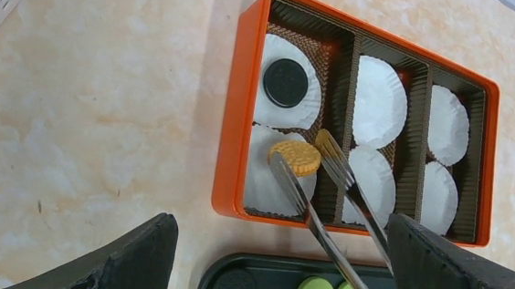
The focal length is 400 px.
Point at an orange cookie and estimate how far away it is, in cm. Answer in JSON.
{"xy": [294, 157], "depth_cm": 37.2}
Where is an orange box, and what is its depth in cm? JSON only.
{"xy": [233, 136], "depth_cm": 33.7}
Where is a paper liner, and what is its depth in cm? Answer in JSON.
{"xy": [266, 190], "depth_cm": 37.1}
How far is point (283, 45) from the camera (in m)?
0.39
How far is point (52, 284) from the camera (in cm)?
8.1
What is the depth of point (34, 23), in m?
0.29
